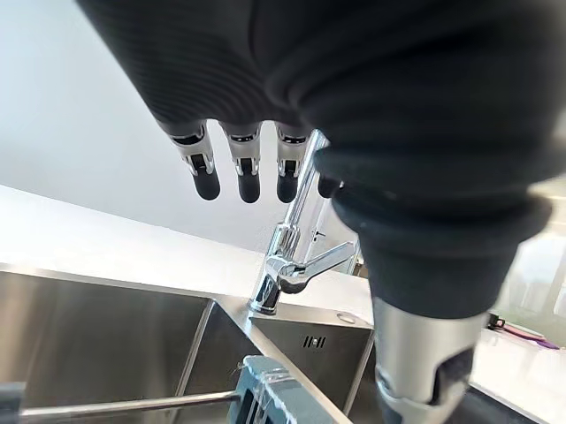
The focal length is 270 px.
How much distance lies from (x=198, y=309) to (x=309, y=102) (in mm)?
394

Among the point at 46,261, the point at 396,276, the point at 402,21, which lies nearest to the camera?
the point at 402,21

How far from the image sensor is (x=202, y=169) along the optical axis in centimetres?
15.8

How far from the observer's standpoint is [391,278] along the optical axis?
0.233 ft

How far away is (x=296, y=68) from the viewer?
62mm

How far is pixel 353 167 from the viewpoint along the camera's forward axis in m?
0.06

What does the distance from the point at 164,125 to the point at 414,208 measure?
9.2 cm

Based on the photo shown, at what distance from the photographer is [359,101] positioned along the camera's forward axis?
5.7 cm

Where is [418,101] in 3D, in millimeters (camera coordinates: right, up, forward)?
(25, 23, 53)

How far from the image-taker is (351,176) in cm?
6.6

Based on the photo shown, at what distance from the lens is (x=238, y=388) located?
0.429 ft

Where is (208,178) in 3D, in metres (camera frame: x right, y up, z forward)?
(-0.052, 0.026, 0.172)

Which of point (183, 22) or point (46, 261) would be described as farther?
point (46, 261)

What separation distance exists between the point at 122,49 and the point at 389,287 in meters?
0.09

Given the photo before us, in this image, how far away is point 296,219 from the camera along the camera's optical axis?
0.49 m

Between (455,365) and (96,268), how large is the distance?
1.771ft

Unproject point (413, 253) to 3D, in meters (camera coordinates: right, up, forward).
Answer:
(0.029, -0.008, 0.063)

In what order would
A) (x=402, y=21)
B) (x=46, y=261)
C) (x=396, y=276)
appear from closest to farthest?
(x=402, y=21), (x=396, y=276), (x=46, y=261)

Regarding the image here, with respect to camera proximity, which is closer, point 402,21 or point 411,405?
point 402,21

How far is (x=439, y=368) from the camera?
0.210 ft
